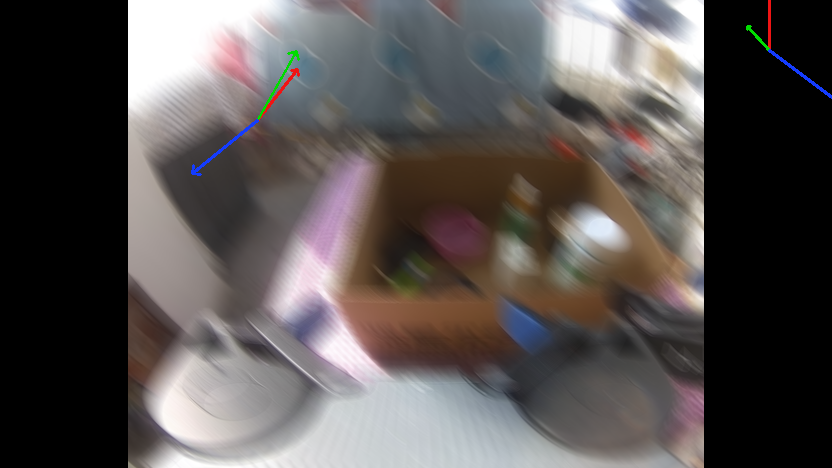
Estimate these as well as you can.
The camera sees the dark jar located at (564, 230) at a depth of 29.1 centimeters.
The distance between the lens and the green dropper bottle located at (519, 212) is 29.2 centimeters.
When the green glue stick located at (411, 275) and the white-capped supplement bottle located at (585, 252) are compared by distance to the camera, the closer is the white-capped supplement bottle.
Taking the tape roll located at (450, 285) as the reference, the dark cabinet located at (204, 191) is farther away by 51.3 centimeters.
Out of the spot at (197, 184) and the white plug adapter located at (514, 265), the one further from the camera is the spot at (197, 184).
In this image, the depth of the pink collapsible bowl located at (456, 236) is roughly 33.7 centimeters.
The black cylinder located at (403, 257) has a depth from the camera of 30.0 centimeters.
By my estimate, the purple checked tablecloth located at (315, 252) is 34.8 centimeters from the camera.
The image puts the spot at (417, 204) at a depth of 36.4 centimeters.
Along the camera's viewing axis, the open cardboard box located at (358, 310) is 18.4 centimeters out.
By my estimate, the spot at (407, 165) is 32.7 centimeters from the camera.
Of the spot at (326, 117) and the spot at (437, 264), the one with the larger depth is the spot at (326, 117).
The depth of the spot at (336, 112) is 139.0 centimeters.
